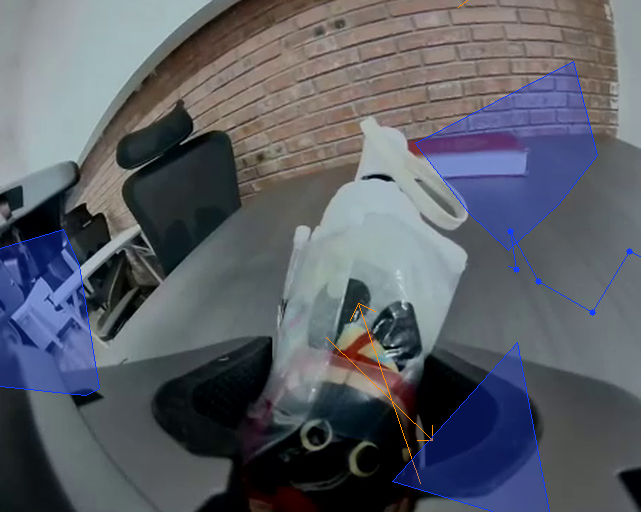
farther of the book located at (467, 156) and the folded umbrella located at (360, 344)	book
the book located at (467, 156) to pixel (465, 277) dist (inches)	10.4
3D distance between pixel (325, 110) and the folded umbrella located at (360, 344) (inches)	32.1
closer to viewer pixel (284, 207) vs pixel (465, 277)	pixel (465, 277)
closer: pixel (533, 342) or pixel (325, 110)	pixel (533, 342)
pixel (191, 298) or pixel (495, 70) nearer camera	pixel (191, 298)
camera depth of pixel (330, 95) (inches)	24.7
